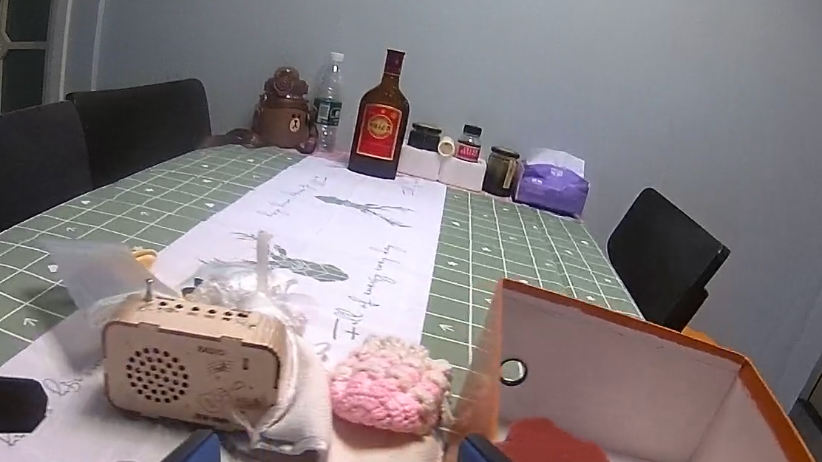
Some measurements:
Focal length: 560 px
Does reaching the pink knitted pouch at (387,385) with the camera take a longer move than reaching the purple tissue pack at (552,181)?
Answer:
no
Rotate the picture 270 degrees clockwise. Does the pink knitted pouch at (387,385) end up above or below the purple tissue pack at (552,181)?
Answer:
below
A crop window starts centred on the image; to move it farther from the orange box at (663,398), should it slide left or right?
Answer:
left
